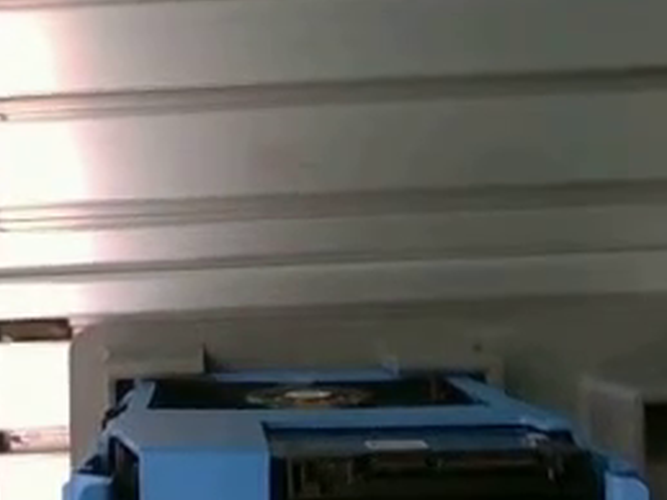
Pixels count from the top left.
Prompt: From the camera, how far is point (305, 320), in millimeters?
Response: Estimated at 364 mm.

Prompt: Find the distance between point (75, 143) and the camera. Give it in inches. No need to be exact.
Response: 14 in or so.

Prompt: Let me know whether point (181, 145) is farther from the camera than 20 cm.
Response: Yes.

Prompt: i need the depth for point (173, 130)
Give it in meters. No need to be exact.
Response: Looks like 0.36 m.

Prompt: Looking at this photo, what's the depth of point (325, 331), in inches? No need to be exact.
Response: It's roughly 14 in from the lens.

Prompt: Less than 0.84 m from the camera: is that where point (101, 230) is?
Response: Yes.

